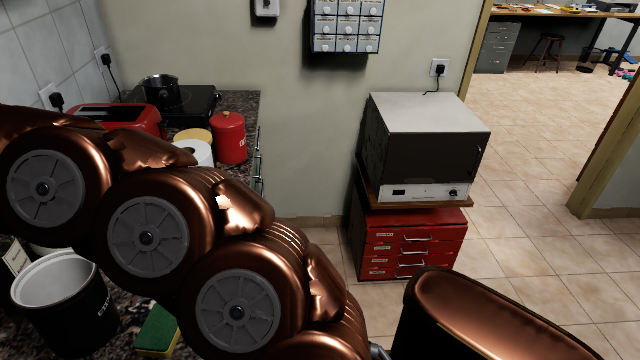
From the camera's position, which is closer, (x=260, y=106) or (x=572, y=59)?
(x=260, y=106)

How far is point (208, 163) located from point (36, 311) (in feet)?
1.298

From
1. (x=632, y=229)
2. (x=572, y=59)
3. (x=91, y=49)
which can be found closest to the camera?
(x=91, y=49)

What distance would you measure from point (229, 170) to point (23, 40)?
0.677 m

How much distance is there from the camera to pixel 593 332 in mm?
1752

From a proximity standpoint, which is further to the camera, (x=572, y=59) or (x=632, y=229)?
(x=572, y=59)

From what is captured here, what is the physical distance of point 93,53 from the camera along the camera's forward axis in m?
1.402

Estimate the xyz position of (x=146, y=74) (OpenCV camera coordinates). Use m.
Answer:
(-0.782, -0.476, 1.624)

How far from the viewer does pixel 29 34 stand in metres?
1.050

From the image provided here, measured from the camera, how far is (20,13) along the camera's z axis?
1.016m

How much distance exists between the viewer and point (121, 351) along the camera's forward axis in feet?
2.200

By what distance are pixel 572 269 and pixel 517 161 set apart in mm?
1164

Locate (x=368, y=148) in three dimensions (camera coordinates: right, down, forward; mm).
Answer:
(239, -155, 1776)

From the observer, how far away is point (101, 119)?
1025 millimetres

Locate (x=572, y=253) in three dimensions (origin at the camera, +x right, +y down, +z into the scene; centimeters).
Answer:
(152.5, 44.4, 217.5)

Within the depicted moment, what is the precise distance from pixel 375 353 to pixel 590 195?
8.803 feet

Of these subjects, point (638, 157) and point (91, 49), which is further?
point (638, 157)

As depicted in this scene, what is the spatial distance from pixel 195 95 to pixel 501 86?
4085 mm

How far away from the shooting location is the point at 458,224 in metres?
1.796

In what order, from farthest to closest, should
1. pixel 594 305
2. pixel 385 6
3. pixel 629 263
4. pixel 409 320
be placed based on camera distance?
pixel 629 263, pixel 594 305, pixel 385 6, pixel 409 320

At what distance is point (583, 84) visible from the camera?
15.002ft

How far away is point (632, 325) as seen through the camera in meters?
1.792

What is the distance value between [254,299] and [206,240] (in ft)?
0.149
